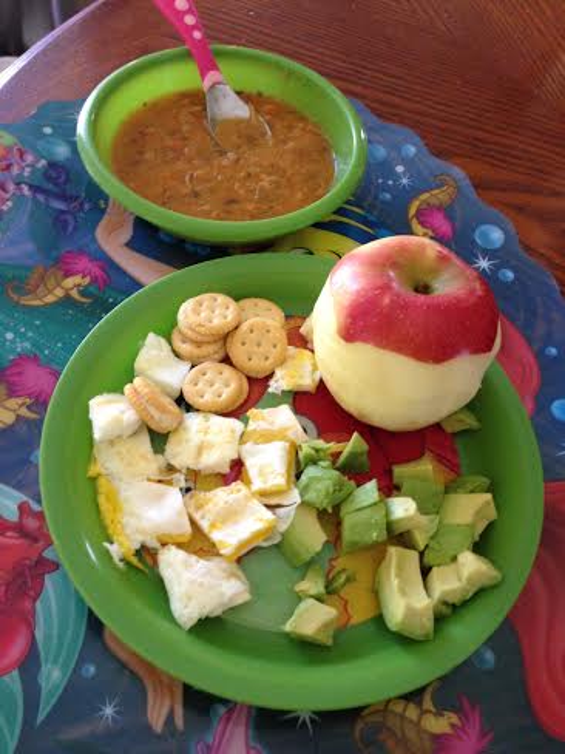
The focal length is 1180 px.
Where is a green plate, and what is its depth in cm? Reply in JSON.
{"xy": [249, 634], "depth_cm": 46.9}
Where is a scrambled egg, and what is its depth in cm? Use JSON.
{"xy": [199, 584], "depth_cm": 46.2}
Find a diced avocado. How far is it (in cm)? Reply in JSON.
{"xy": [405, 594], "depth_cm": 46.7}
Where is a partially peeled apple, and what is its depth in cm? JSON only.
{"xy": [405, 332], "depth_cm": 48.4}
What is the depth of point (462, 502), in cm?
49.5
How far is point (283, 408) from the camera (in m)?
0.52
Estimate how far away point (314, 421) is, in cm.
53.1
